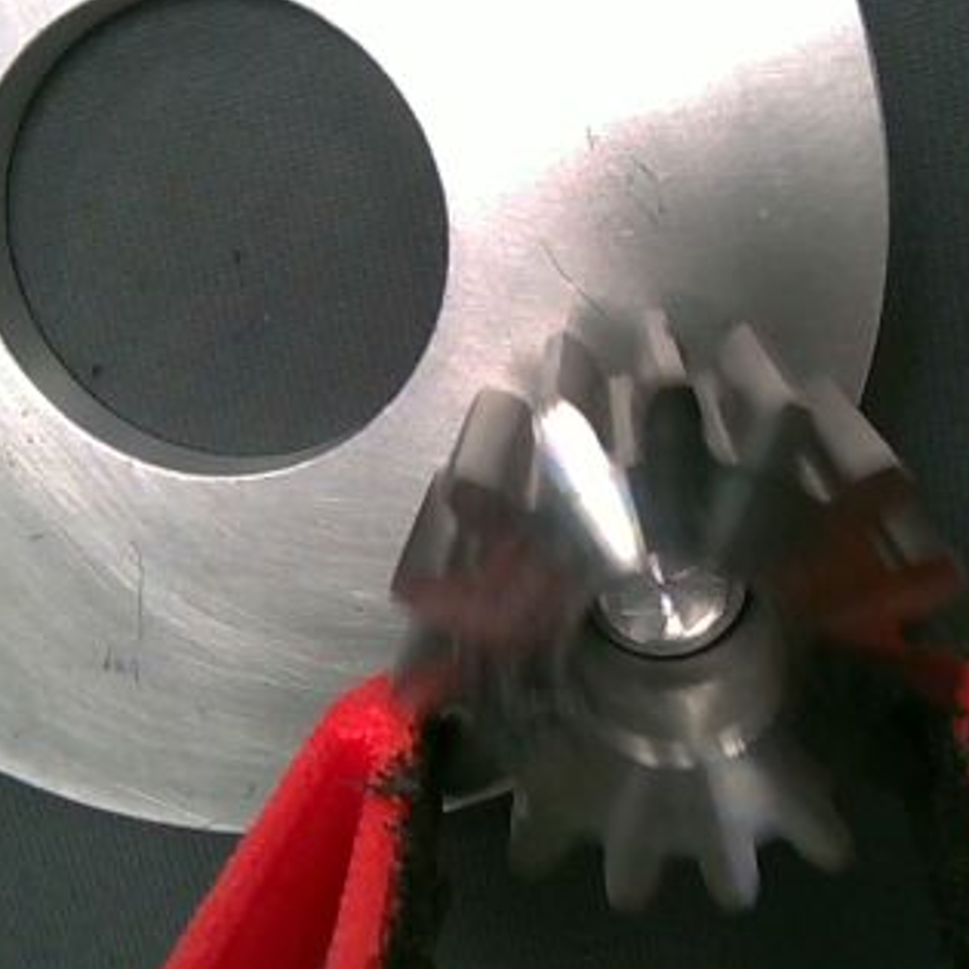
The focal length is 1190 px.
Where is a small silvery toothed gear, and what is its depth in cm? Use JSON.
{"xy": [644, 539], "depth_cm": 8.0}
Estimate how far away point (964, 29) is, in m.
0.116
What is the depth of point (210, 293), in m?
0.127
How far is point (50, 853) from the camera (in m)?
0.146
